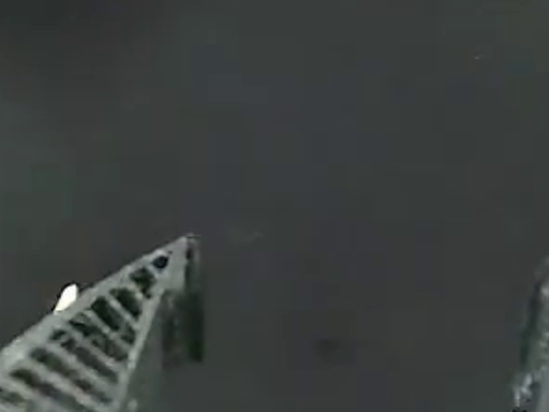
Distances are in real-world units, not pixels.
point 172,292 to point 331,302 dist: 10.6 inches
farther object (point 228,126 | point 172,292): Point 228,126
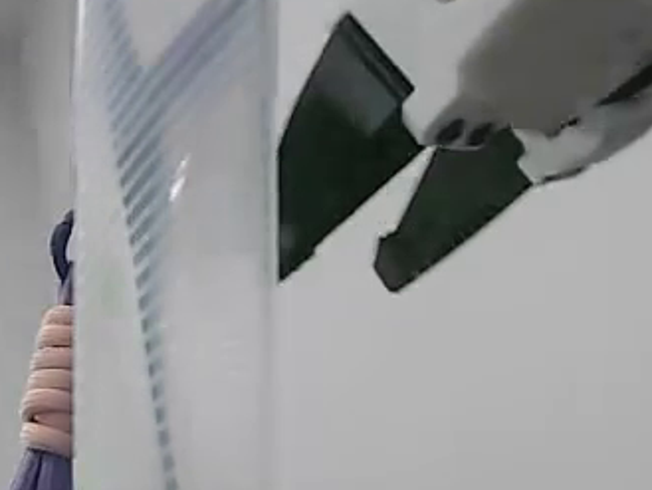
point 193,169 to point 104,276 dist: 0.8 inches
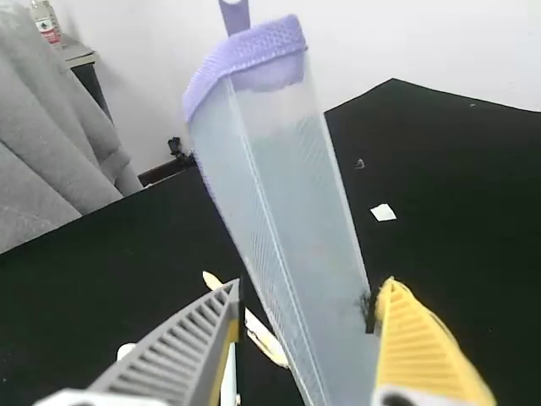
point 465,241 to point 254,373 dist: 10.3 inches
